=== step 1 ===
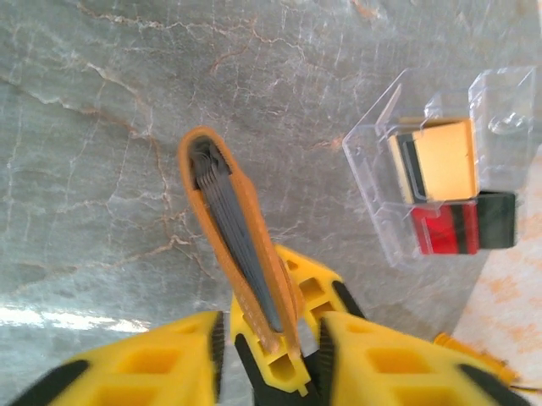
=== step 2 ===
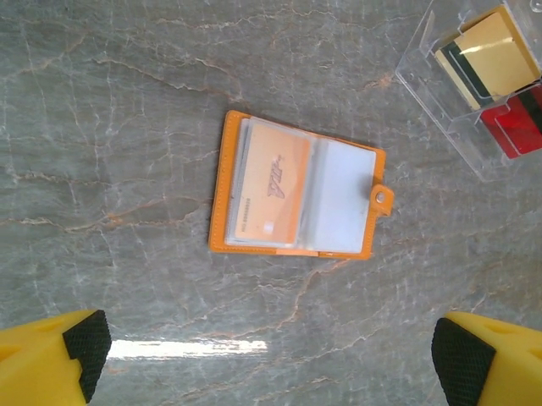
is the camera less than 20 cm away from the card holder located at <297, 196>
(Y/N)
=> N
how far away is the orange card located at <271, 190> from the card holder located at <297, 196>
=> 2.5 cm
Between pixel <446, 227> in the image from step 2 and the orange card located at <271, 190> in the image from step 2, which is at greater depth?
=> pixel <446, 227> in the image from step 2
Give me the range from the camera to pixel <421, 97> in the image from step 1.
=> 27.5 cm
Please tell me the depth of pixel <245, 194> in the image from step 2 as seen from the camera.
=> 24.7 cm
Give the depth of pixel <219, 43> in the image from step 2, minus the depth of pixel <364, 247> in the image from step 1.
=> -10.6 cm
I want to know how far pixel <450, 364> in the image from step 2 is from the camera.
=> 8.4 cm
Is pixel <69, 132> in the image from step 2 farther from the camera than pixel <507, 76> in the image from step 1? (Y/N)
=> N
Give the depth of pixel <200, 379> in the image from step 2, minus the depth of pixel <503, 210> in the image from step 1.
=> -5.4 cm
